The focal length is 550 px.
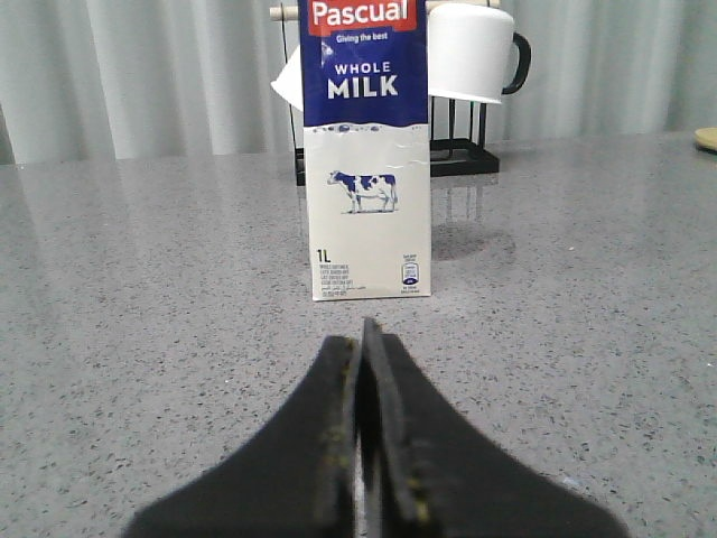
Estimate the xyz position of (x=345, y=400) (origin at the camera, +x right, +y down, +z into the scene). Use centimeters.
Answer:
(-0.2, 2.5, 8.8)

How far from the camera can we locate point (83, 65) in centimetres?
74.1

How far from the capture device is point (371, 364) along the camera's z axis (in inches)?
4.11

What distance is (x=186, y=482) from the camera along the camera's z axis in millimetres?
212

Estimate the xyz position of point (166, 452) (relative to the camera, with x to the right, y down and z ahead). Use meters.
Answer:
(-0.080, 0.086, 0.228)

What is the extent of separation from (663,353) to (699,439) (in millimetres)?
63

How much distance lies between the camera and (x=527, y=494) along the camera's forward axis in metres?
0.06

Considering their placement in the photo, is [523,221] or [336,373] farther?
[523,221]

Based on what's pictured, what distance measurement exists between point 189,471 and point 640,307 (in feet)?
0.85

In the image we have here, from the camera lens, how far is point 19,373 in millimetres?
286

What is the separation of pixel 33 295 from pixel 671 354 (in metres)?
0.39

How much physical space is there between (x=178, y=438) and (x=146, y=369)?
0.06 metres

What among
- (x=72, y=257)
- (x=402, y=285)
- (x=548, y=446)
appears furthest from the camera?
(x=72, y=257)

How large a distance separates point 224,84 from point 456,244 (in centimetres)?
45.9

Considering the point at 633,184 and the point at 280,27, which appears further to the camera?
the point at 280,27

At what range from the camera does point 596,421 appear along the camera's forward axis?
0.23 m

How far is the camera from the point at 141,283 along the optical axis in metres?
0.38

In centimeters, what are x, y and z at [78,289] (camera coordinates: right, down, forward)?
(-19.2, 3.1, 37.9)

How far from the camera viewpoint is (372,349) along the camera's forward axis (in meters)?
0.11

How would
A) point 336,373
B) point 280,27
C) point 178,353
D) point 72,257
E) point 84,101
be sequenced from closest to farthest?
point 336,373 → point 178,353 → point 72,257 → point 280,27 → point 84,101

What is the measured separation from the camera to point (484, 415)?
0.791 feet

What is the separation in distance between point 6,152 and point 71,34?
186 mm

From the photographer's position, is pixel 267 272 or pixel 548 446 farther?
pixel 267 272
